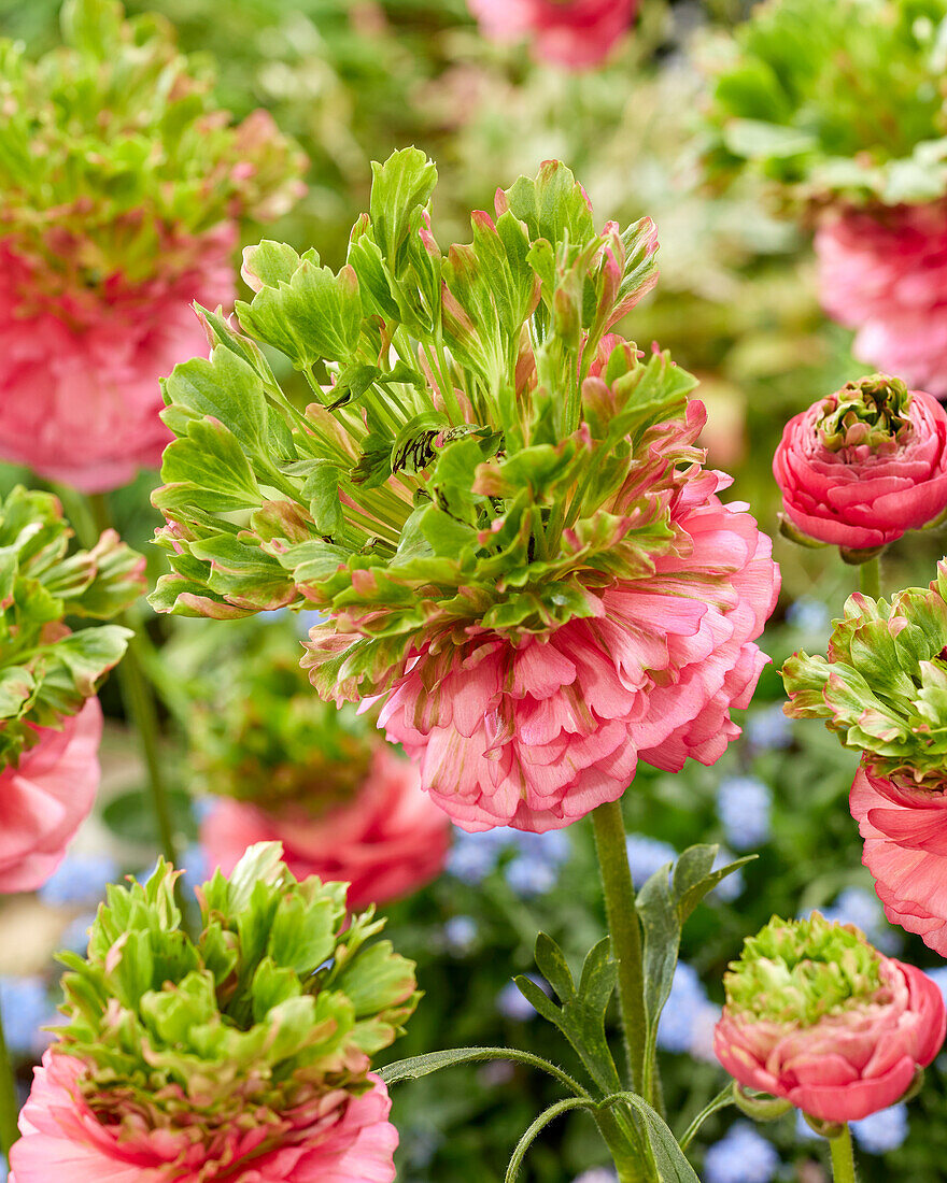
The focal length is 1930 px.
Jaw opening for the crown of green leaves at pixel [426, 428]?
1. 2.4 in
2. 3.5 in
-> 2
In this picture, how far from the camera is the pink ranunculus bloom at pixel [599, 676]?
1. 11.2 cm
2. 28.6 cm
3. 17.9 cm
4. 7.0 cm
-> 2
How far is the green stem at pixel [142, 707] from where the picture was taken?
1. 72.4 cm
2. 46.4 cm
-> 2
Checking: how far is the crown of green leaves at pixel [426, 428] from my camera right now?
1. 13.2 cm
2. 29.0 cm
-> 2
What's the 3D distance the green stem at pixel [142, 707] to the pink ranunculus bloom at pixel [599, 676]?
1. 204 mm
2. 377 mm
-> 1
